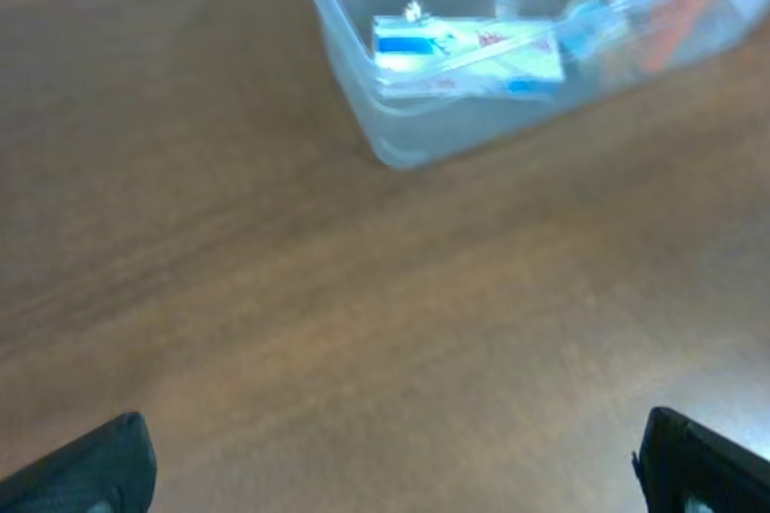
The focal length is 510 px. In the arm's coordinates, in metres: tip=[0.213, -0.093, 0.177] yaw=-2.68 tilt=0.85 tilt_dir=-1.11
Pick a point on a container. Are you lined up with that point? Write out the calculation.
Container: pixel (388, 134)
Spot straight below the gripper: (398, 456)
Offset right in the image ~ -0.008 m
Offset up in the image ~ 0.176 m
Image right, in the arm's axes = (cos(yaw), sin(yaw)) = (cos(-2.68), sin(-2.68)) = (-0.895, -0.445)
Image up, in the arm's axes = (-sin(yaw), cos(yaw)) = (0.445, -0.895)
Move = offset right * image right + offset up * image up = -0.008 * (-0.895, -0.445) + 0.176 * (0.445, -0.895) = (0.085, -0.154) m
Target = tip + move = (0.213, -0.093) + (0.085, -0.154) = (0.298, -0.247) m
Length of the move = sqrt(0.085**2 + (-0.154)**2) = 0.176 m
Lined up (within 0.02 m)? 0.176 >= 0.02, so no
